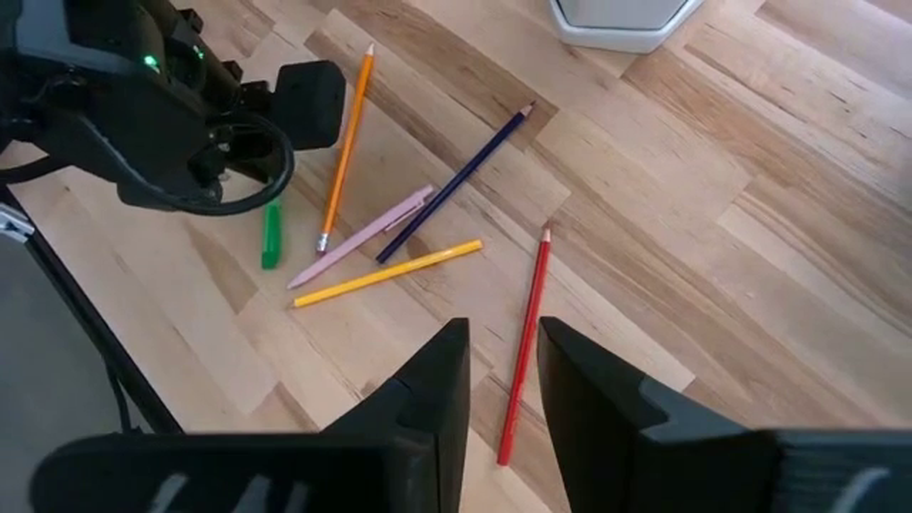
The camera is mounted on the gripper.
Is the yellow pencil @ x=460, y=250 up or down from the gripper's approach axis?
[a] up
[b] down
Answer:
[b]
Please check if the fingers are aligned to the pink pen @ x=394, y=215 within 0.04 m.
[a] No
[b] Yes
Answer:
[a]
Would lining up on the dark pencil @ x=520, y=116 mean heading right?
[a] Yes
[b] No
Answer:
[a]
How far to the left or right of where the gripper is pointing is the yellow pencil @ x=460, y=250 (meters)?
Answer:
0.013 m to the left
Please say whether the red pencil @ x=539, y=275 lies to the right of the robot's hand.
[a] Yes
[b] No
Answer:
[a]
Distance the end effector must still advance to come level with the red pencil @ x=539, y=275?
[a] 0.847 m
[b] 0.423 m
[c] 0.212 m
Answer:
[c]
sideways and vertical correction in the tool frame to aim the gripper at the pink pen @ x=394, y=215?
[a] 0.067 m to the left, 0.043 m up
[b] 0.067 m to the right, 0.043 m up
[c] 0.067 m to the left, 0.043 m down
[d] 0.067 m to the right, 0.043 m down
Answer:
[c]
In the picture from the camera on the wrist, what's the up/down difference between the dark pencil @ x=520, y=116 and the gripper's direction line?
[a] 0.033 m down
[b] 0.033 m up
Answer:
[b]
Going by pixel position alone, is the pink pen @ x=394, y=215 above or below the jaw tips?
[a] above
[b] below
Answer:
[a]
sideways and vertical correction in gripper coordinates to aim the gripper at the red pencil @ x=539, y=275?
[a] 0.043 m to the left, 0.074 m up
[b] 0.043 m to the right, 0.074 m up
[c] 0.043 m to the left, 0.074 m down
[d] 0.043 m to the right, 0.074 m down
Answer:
[d]
